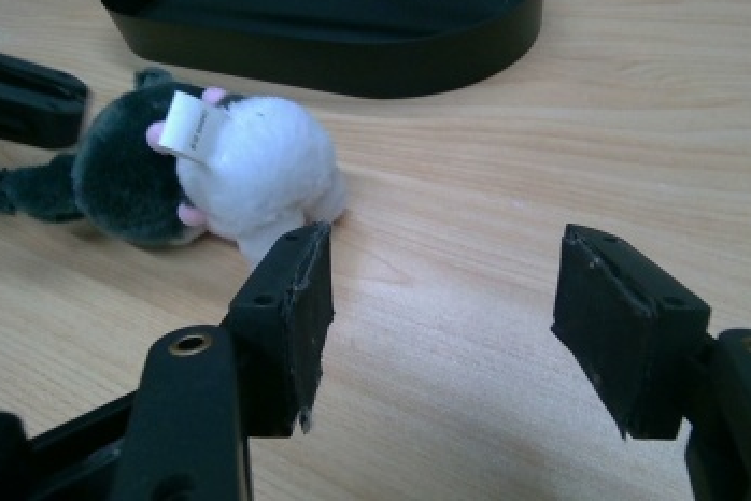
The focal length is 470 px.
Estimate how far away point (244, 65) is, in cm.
26.0
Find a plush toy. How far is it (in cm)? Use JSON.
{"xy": [153, 196], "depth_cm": 16.1}
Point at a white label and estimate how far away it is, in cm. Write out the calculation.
Position in the image: (196, 119)
Edges: (179, 156), (202, 101)
Size in the image = √((202 − 179)² + (156 − 101)²) = 60 px
Real size ≈ 1.8 cm
Distance from the camera = focal length × real size ÷ size in the image = 470 × 1.8 ÷ 60 = 14.1 cm
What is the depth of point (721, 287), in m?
0.15
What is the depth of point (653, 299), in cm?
7.1
